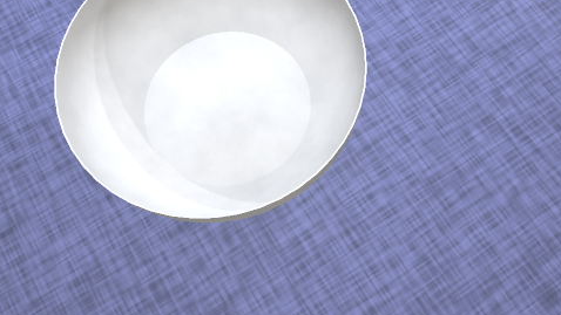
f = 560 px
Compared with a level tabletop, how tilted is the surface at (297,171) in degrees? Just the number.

45

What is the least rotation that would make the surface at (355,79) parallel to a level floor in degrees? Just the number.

72

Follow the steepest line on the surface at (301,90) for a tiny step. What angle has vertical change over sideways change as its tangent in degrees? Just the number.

0

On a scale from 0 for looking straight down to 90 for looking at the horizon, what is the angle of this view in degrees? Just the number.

18

